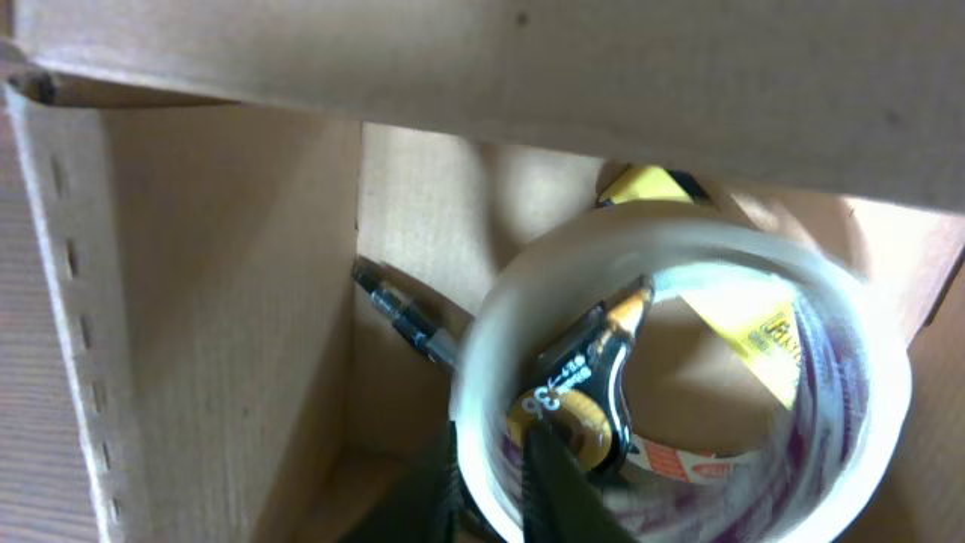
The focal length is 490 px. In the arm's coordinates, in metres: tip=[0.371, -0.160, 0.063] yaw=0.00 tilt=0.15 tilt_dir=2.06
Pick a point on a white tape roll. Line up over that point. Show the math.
White tape roll: at (802, 490)
Where the gripper would land: (492, 364)
Offset right in the picture ≈ 0.088 m
Offset up in the picture ≈ -0.039 m
Picture right, in the arm's axes = (cos(yaw), sin(yaw)) = (cos(0.00), sin(0.00)) = (1.000, 0.000)
Picture up, in the arm's axes = (-sin(yaw), cos(yaw)) = (0.000, 1.000)
Move = offset right × picture right + offset up × picture up = 0.088 × (1.000, 0.000) + (-0.039) × (0.000, 1.000) = (0.088, -0.039) m
New position = tip + move = (0.371, -0.160) + (0.088, -0.039) = (0.459, -0.199) m
Length of the move = √(0.088² + (-0.039)²) = 0.096 m
Lined up to begin with (within 0.02 m)? 0.096 ≥ 0.02, so no
